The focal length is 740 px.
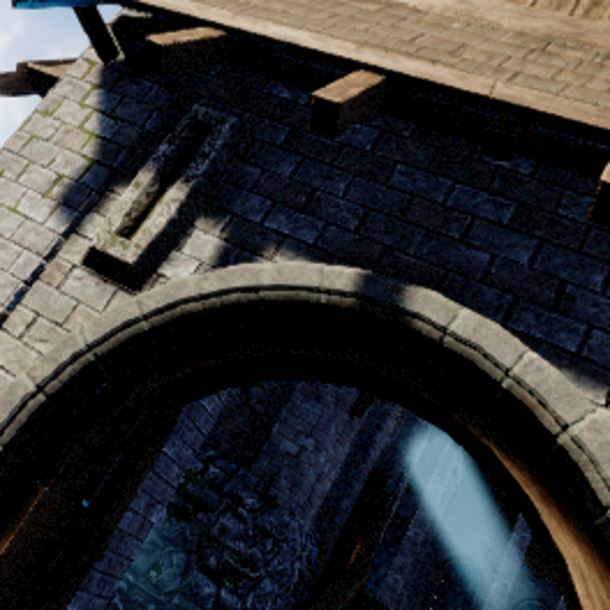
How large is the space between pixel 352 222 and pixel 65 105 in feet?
7.65

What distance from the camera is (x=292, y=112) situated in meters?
4.78

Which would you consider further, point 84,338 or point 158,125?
point 158,125

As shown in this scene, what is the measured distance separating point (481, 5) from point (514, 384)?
269cm

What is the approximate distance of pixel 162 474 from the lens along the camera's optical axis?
24.1 feet

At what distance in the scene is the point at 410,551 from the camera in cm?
2750

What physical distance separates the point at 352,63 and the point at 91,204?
1964 mm

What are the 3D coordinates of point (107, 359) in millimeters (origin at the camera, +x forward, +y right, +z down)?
(4064, -1097, 273)

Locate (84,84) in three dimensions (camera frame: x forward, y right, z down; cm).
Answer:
(513, -164, -163)

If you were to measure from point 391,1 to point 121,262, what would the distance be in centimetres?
264

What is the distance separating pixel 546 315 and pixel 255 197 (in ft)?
5.81

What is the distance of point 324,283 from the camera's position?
3914 mm

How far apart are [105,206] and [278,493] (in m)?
8.22

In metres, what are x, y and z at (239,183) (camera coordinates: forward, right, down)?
(4.59, -0.43, -0.79)

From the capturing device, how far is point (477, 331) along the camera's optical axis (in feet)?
12.1

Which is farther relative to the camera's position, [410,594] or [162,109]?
[410,594]

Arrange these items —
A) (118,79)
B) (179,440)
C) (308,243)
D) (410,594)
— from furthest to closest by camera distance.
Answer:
(410,594)
(179,440)
(118,79)
(308,243)

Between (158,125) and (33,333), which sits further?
(158,125)

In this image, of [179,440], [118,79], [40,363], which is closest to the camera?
[40,363]

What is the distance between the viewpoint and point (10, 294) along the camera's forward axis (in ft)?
14.6

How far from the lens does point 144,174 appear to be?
458 centimetres

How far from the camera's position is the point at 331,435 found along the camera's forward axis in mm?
12605

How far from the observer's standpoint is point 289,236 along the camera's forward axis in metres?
4.38
